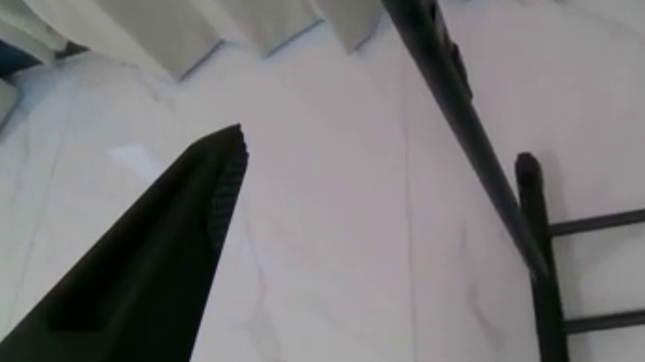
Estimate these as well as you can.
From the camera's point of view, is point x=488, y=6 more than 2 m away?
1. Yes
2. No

2

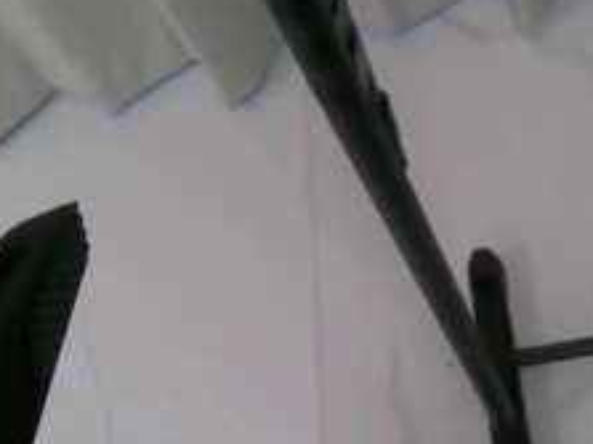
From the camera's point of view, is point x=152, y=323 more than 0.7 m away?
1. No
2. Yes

2

